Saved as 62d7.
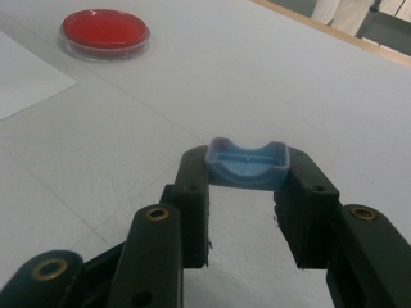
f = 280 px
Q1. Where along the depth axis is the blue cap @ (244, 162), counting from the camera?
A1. 94 millimeters

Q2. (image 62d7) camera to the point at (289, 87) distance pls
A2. 268 millimeters

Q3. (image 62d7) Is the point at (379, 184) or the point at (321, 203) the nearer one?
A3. the point at (321, 203)

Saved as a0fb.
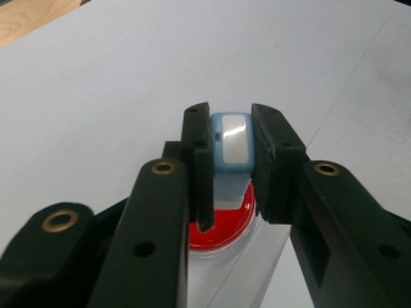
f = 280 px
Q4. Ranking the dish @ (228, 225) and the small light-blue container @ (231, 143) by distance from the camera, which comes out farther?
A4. the dish

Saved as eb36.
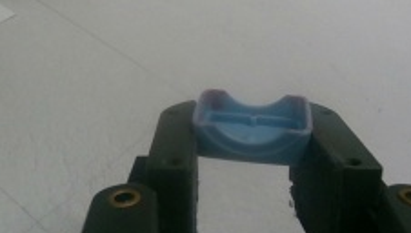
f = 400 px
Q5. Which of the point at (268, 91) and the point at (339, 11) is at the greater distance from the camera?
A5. the point at (339, 11)

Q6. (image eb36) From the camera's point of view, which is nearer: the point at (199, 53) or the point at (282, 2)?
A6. the point at (199, 53)

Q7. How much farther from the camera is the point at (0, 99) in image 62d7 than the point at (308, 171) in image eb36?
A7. 113 millimeters

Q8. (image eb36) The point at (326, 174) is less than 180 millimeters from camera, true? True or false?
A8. true

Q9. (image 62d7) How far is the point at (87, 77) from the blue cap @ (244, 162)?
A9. 189 millimeters

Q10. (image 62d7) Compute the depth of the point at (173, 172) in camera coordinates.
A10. 177 millimeters

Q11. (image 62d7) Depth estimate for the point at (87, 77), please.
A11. 233 millimeters

